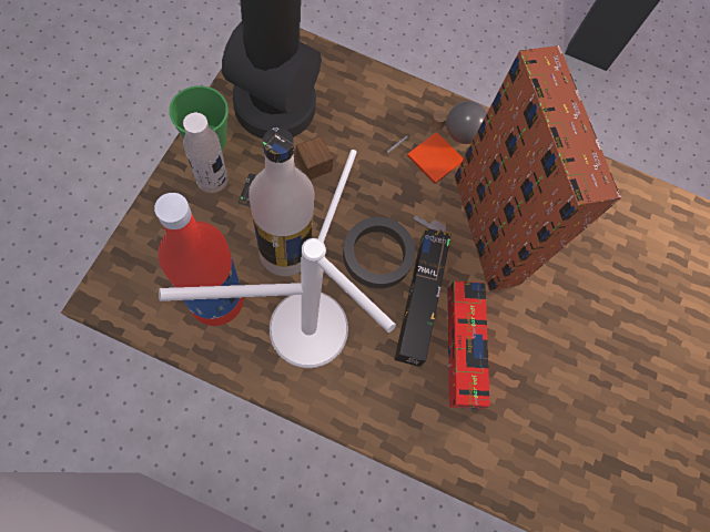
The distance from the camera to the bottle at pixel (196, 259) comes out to 0.601 m.
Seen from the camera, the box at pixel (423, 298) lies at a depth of 0.794 m.
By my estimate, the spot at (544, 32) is 2.207 m from the camera.
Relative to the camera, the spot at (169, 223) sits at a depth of 0.527 m.
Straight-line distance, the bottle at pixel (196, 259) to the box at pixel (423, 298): 0.327 m.
